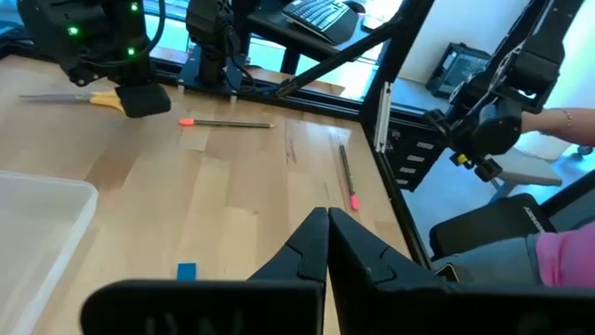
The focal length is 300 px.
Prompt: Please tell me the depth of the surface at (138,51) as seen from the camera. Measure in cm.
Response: 39.7 cm

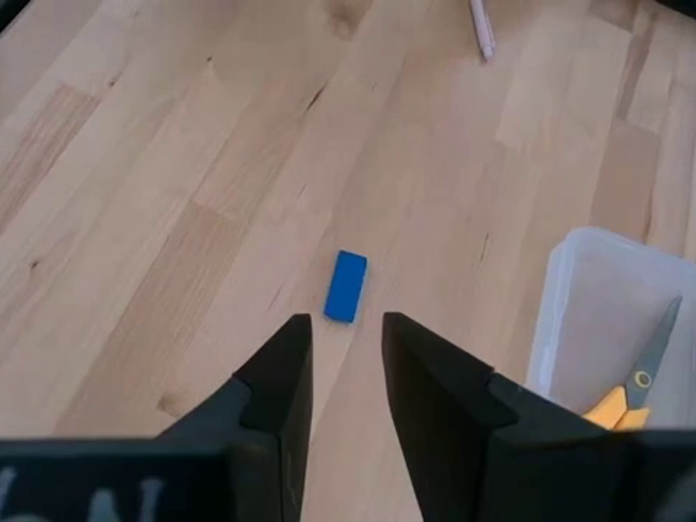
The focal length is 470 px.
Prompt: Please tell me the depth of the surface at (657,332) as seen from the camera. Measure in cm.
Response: 36.9 cm

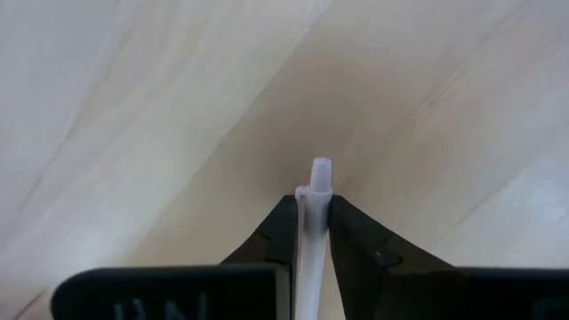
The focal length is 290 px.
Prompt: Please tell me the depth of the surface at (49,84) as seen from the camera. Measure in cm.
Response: 11.1 cm

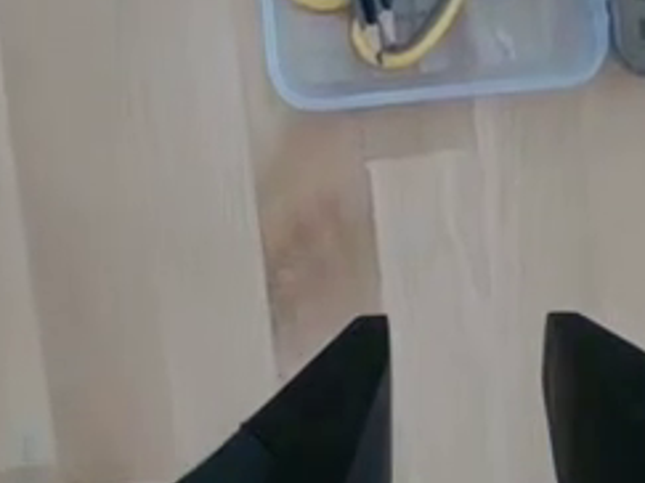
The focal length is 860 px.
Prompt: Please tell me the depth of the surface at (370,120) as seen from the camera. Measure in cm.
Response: 35.6 cm

